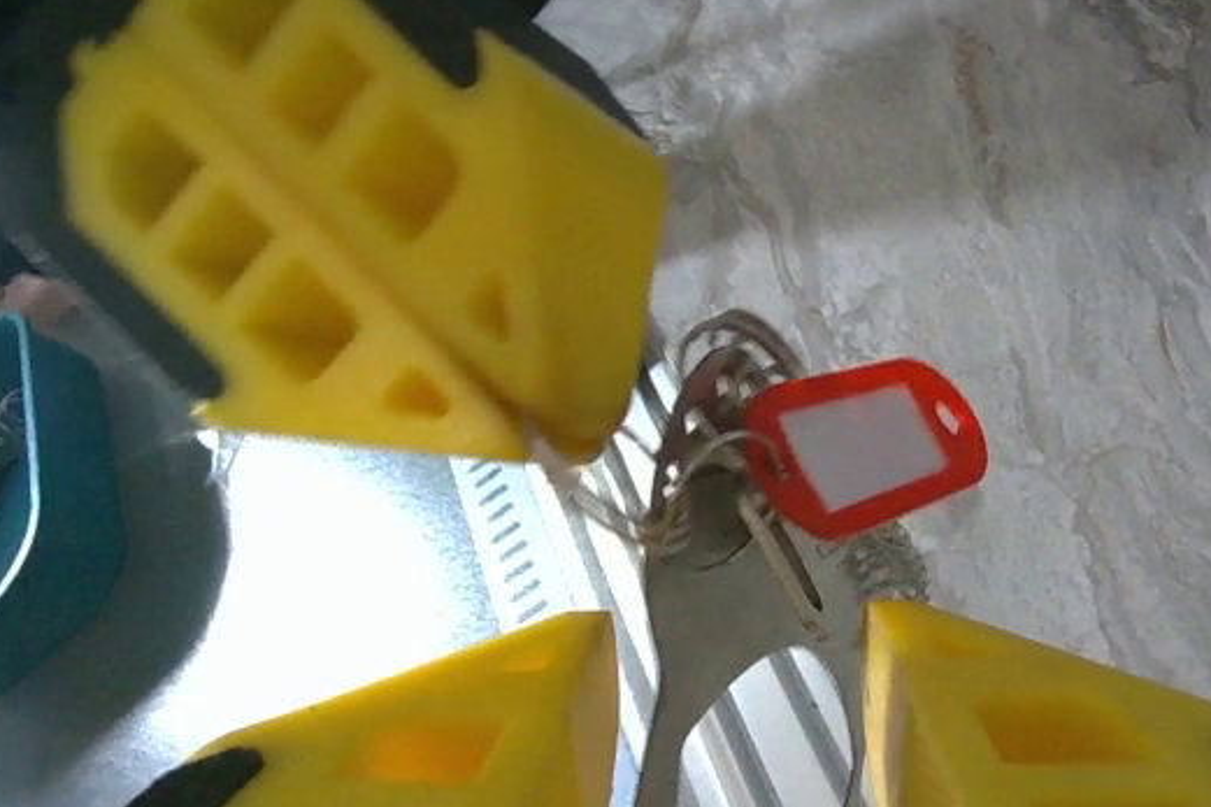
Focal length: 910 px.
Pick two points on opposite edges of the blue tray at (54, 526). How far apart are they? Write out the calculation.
True size ≈ 20.1 cm
Edge pixels: (53, 343), (53, 650)
Size in pixels = 650 - 343 = 307 px
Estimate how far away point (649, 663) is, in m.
0.385
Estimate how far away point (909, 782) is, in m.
0.074
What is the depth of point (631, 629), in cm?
39.6
